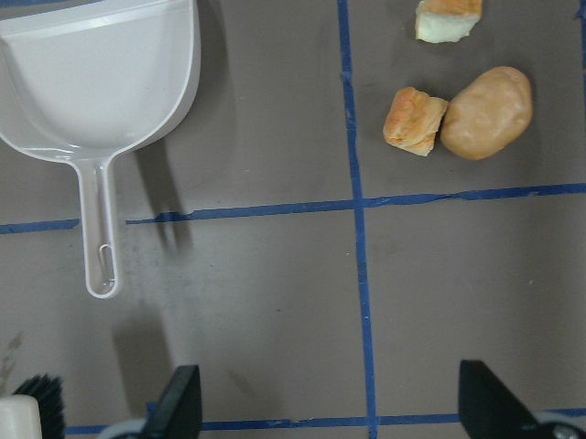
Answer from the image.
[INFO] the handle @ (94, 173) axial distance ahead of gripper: 0.243 m
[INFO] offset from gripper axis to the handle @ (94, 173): 0.198 m to the left, 0.074 m up
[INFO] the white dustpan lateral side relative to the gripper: left
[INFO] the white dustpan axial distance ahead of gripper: 0.306 m
